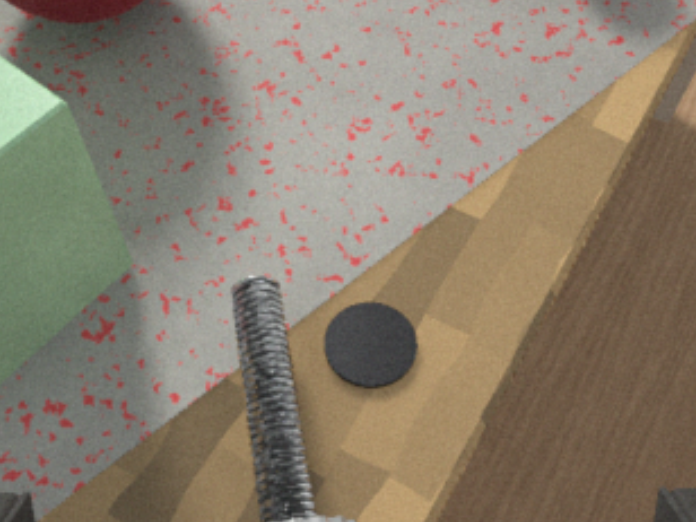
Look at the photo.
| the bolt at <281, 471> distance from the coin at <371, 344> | 4.6cm |
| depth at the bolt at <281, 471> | 16.1cm |
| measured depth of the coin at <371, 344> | 19.6cm |
